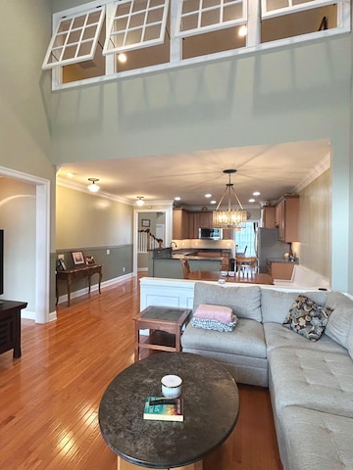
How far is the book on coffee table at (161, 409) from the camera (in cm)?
134.8
